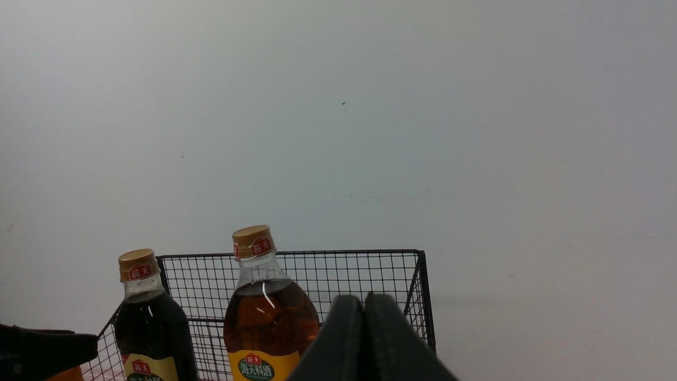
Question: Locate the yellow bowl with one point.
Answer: Not in the image

